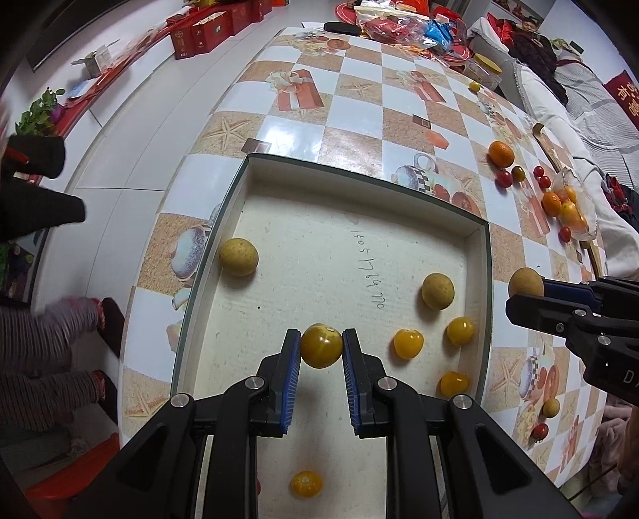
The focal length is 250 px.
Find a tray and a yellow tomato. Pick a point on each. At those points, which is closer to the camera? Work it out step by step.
Tray: at (307, 216), depth ≈ 19.0 cm
Yellow tomato: at (320, 345), depth ≈ 10.9 cm
Compare the depths: 10.9 < 19.0
Closer: yellow tomato
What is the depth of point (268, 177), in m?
0.187
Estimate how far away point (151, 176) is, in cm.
78.7
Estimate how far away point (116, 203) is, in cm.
74.3
